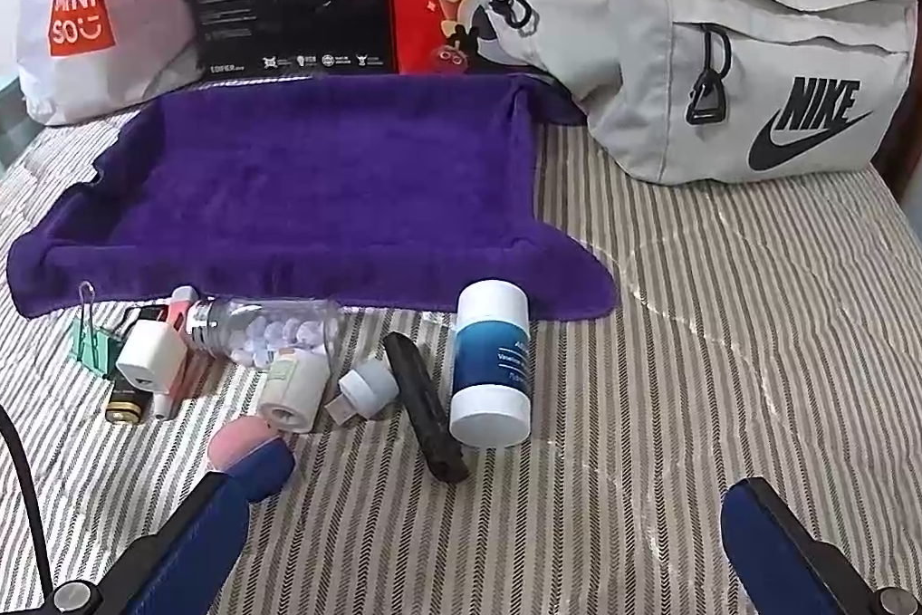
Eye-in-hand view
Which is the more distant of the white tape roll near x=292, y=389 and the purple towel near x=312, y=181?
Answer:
It's the purple towel.
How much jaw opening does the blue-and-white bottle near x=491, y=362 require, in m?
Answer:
About 0.035 meters, judging by the image.
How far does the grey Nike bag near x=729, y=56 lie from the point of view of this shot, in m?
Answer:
About 0.292 meters from the camera.
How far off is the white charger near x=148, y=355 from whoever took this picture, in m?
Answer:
About 0.242 meters from the camera.
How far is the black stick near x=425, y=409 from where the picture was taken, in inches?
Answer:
The black stick near x=425, y=409 sits about 9.8 inches away.
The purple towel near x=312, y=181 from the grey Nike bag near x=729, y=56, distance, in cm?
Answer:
29.3 centimeters or so.
